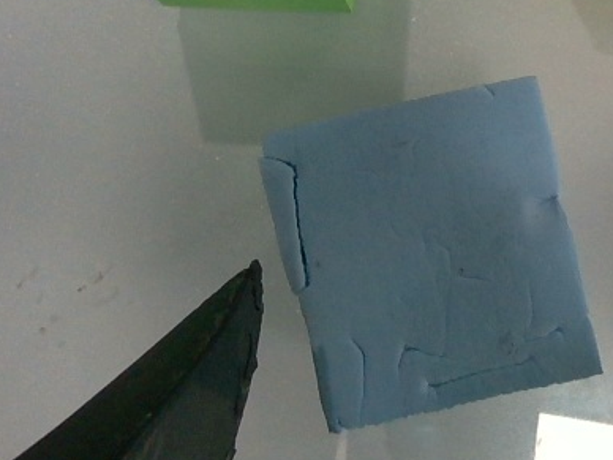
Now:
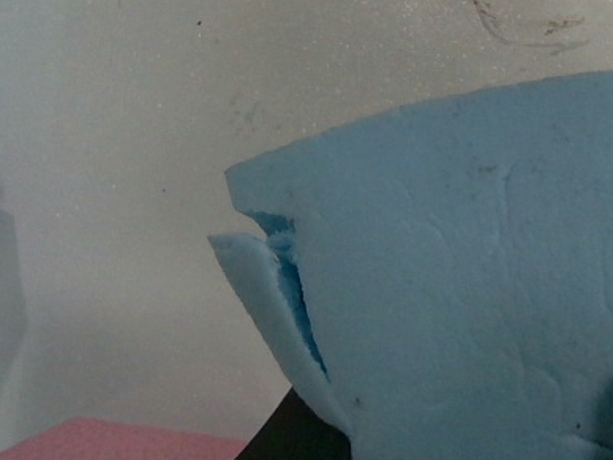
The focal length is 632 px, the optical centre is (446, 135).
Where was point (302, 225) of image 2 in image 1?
moved
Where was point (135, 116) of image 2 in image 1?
out of view
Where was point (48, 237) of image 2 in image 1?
out of view
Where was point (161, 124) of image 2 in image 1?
out of view
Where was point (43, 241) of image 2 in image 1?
out of view
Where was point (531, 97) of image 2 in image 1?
moved
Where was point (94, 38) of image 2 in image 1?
out of view
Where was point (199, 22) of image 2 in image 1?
out of view
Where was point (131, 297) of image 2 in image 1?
out of view
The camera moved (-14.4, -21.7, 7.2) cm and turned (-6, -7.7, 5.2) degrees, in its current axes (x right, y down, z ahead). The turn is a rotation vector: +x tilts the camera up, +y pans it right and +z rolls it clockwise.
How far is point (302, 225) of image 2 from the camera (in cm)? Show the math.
In image 1: it moved, so can't triangulate
Depth ≈ 6.7 cm
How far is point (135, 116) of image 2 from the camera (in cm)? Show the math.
In image 1: out of view, so can't triangulate
Depth ≈ 18.9 cm
